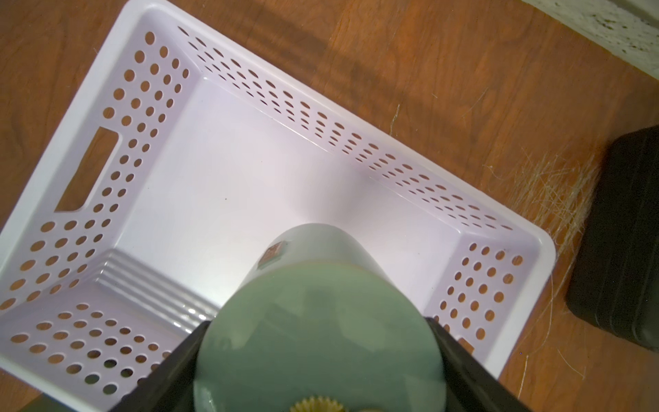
> does the lavender basket @ x=142, y=107 sit closer to the lens than the grey-green tea canister @ x=314, y=313 does
(Y/N)
N.
> How far away does the point at x=417, y=236 sit from the point where this was shot in centimeters? A rough figure will do. Say it as you would aloud.
Twenty-four centimetres.
> Between the grey-green tea canister @ x=314, y=313 and the lavender basket @ x=142, y=107, how far is it in centimeters? A rough figure will do. Say it as you would aloud.
Twenty-two centimetres.
> What distance separates the point at x=338, y=102 from the camera in centimeters? A rough figure will do. Say it as you would aloud.
Twenty-four centimetres.
> For this photo, is the point at x=433, y=388 or the point at x=387, y=239 closer to the camera?
The point at x=433, y=388.
> How far is the point at x=438, y=208 from me, looking through this camera in centimeters? A rough figure will do. Say it as you would aloud.
Twenty-two centimetres.
> What depth does the camera see the point at x=253, y=19 at in centimeters? A rough figure will do. Say it as you would aloud.
Twenty-three centimetres.
